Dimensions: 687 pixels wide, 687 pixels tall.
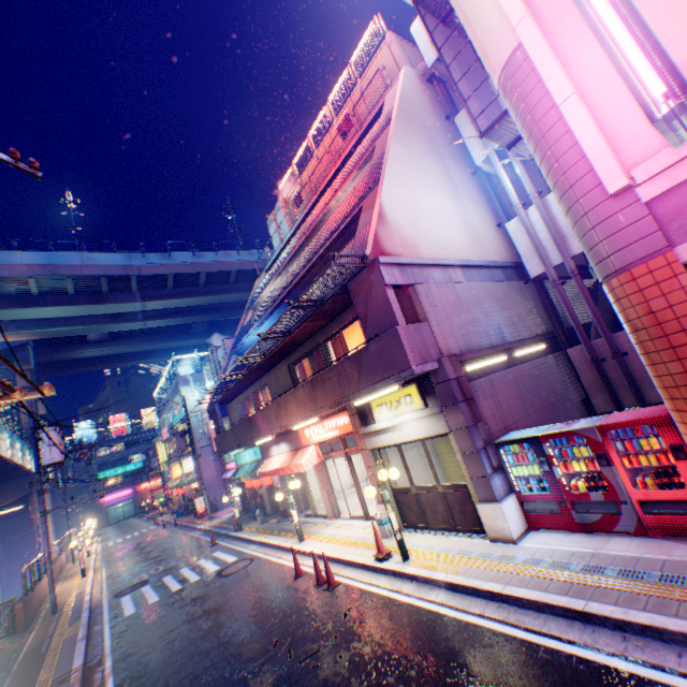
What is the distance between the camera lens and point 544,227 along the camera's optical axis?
34.4 feet

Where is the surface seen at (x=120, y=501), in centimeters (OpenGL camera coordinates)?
(-4292, -3051, -6619)

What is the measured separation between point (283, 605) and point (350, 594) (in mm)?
1911

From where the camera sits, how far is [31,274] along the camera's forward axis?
30.6 meters

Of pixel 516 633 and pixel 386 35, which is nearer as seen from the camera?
pixel 516 633

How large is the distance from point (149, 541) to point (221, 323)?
3722 centimetres

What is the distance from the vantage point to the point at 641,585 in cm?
512

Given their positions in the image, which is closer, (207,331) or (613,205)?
(613,205)

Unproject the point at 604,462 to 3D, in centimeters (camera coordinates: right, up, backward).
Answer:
(498, -226, -654)

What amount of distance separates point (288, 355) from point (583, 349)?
11.0m

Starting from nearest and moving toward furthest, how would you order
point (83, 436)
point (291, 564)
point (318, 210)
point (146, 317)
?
point (291, 564) < point (318, 210) < point (146, 317) < point (83, 436)

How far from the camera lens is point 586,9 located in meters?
4.14

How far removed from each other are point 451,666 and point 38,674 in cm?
1123

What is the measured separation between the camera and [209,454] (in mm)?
31875

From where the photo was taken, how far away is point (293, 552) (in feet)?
34.7

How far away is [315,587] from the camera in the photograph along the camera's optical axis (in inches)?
363

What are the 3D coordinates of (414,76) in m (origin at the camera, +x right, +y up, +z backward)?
(3.05, 11.41, -14.70)

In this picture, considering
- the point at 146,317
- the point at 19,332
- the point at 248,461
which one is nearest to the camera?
the point at 248,461

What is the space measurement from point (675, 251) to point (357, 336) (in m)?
8.78

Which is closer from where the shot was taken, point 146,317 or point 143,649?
point 143,649

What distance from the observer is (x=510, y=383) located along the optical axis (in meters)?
10.1

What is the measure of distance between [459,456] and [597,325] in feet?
18.1

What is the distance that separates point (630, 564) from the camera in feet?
18.6
